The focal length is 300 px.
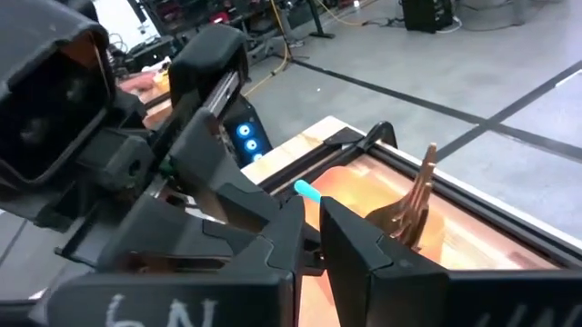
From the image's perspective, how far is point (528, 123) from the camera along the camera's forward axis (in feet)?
5.279

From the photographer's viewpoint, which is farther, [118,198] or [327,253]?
[118,198]

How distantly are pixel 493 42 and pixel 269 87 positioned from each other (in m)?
2.259

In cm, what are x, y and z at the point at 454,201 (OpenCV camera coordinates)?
(22.3, 5.4, 39.6)

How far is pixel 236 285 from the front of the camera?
3.4cm

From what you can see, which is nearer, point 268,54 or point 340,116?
point 340,116

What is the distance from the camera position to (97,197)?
0.387ft

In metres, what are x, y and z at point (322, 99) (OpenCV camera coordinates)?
(0.321, -0.583, 2.804)

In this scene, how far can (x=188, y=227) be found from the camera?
0.379 ft

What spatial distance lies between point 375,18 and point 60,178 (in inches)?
181.69

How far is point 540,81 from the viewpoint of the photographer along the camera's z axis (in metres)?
1.848

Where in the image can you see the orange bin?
(426,231)

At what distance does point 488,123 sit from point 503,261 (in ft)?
5.643

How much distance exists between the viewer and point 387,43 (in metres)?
3.302

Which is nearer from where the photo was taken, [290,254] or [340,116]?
[290,254]

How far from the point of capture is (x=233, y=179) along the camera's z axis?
12.9 cm

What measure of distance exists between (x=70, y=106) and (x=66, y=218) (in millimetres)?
42

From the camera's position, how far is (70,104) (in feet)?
0.344
